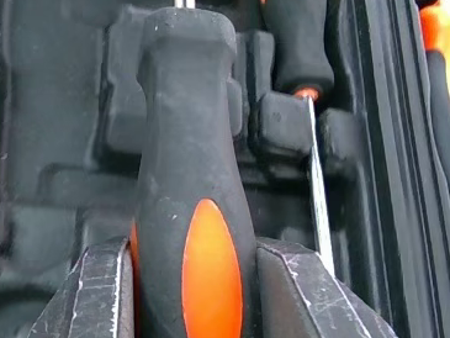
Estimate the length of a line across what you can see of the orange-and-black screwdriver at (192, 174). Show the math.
Physical size ~ 1.8 cm
Edge pixels: (139, 177), (238, 172)
Size in pixels = sqrt((238 - 139)**2 + (177 - 172)**2) = 99 px
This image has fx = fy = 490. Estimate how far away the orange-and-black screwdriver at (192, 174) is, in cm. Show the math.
Distance = focal length * physical size / size in pixels = 490 * 1.8 / 99 = 8.9 cm
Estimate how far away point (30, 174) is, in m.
0.140
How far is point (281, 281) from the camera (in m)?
0.076
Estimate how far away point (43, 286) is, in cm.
12.6
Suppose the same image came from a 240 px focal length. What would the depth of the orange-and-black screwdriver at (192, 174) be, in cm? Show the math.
Distance = focal length * physical size / size in pixels = 240 * 1.8 / 99 = 4.4 cm
